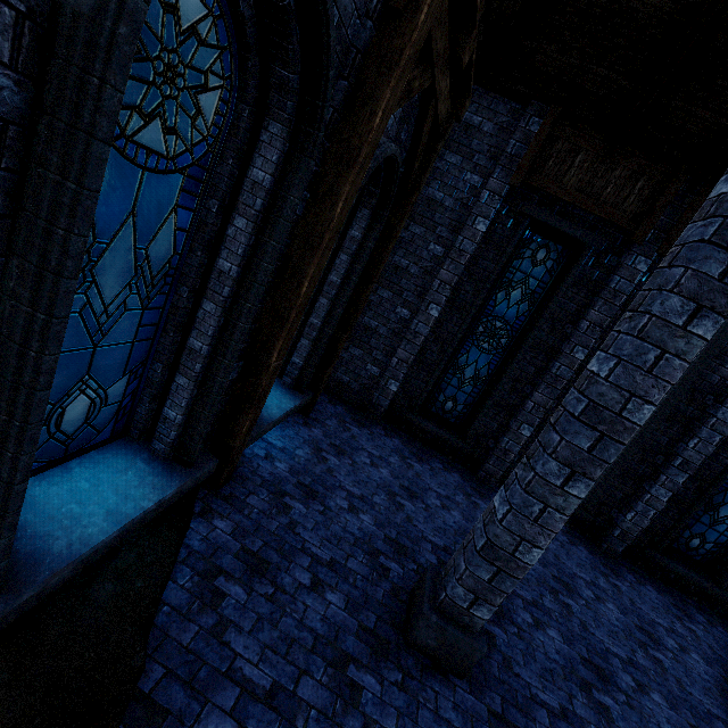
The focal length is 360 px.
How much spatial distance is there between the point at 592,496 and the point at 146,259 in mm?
9340

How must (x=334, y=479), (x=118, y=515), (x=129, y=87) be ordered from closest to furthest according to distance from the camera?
(x=129, y=87)
(x=118, y=515)
(x=334, y=479)

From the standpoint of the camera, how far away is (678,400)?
23.8ft

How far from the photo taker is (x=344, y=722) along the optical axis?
9.86ft

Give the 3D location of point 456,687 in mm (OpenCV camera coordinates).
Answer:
(948, 3308, 3721)

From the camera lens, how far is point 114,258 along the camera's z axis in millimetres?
2570

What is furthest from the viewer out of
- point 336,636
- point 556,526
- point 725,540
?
point 725,540

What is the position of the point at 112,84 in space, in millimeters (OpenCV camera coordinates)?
(-963, -1067, 1391)

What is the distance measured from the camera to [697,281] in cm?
277

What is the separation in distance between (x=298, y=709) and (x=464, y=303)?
7077 millimetres

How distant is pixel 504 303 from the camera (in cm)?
802

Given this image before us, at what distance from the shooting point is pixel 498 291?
26.3 ft

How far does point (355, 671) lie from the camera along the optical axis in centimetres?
341

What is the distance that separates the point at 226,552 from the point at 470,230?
6.97 meters

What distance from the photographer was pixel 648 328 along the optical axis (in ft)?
9.54

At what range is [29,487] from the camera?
2818 millimetres

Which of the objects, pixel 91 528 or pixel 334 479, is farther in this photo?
pixel 334 479

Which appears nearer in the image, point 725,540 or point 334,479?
point 334,479

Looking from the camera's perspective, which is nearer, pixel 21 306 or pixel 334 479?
pixel 21 306

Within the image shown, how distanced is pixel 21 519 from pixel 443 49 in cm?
595

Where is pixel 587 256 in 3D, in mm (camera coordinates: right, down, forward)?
(4426, -2128, 7207)

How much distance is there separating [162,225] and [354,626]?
165 inches

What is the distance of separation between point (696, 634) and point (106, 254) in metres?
10.7
